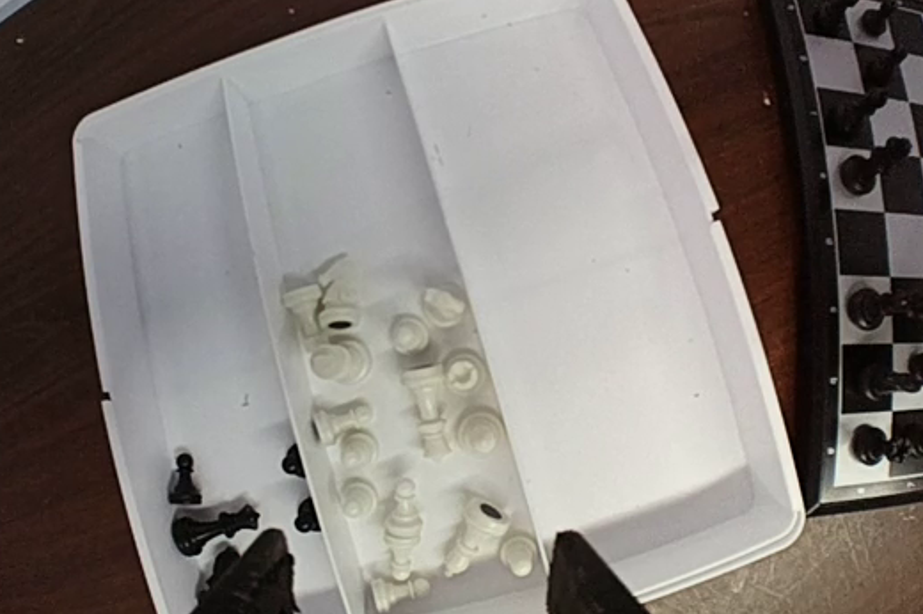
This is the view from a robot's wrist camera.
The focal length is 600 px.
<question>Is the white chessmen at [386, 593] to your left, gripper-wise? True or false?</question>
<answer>True.</answer>
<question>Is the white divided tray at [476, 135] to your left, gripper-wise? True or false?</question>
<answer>False.</answer>
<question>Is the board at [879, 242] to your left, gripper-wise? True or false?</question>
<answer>False.</answer>
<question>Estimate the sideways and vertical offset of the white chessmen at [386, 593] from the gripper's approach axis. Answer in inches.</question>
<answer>Move 0.6 in left and 5.4 in down.</answer>
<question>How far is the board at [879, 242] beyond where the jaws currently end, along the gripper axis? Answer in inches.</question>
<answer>The board at [879, 242]: 5.8 in.</answer>
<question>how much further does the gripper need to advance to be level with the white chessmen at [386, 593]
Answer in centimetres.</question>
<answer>About 8.1 cm.</answer>
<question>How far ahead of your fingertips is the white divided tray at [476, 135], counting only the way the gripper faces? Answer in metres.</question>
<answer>0.209 m.</answer>
